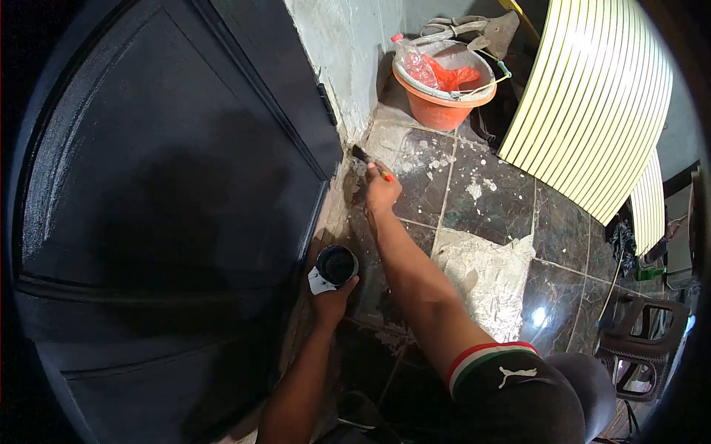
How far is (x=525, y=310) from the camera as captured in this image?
50.5 centimetres

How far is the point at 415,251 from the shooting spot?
40.4 cm

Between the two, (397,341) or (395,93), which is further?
(395,93)

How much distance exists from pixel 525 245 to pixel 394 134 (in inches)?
20.94

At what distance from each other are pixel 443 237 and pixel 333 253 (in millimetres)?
298

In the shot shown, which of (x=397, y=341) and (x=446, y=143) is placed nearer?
(x=397, y=341)

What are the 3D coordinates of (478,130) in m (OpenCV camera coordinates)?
(0.396, -0.309, 0.623)

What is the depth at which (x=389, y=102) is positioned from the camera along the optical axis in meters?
0.699

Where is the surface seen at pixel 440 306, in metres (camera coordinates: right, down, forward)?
(0.131, 0.129, 0.326)

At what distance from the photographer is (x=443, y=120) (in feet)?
1.901

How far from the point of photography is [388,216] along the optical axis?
46.3 cm

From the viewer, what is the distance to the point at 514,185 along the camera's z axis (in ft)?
1.897

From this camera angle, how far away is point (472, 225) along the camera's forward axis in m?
0.583

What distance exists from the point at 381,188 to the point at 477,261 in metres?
0.341

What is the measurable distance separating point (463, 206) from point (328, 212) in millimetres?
381

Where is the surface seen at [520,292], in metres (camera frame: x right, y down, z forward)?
(0.474, 0.197, 0.517)

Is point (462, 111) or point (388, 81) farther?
point (388, 81)

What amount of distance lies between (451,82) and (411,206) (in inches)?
15.64

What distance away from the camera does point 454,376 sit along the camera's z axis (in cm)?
21.5

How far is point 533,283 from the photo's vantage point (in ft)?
1.688

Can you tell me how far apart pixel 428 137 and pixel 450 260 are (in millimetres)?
377
